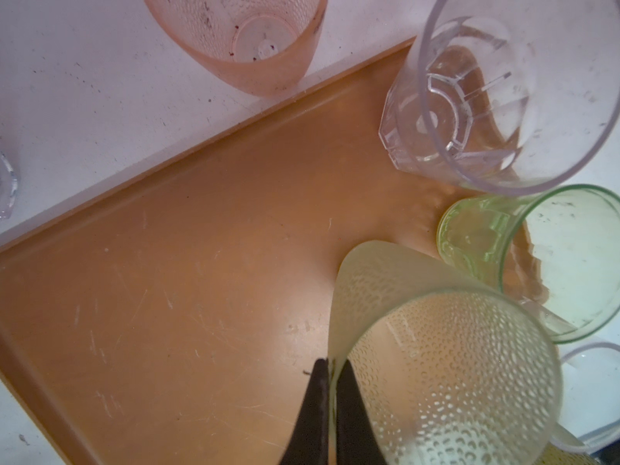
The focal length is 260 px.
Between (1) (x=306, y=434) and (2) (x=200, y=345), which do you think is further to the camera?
(2) (x=200, y=345)

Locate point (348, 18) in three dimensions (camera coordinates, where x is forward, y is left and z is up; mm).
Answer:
(168, -26, 132)

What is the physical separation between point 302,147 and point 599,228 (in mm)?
175

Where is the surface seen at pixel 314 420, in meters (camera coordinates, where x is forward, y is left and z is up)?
(0.067, -0.001, -0.045)

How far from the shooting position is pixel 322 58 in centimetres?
17.3

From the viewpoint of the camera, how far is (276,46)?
17.1cm

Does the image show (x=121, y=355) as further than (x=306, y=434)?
Yes

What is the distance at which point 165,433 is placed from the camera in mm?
219

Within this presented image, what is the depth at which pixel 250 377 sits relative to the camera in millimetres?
210

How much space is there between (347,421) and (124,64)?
22.1cm

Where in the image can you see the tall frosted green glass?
(438,362)

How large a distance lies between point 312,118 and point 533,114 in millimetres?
125

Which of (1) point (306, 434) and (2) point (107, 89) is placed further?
(2) point (107, 89)

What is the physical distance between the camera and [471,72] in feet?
0.496

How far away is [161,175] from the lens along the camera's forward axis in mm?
183

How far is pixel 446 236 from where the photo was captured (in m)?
0.175

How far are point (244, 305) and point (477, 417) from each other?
15.3 centimetres

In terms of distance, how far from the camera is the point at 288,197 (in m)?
0.186
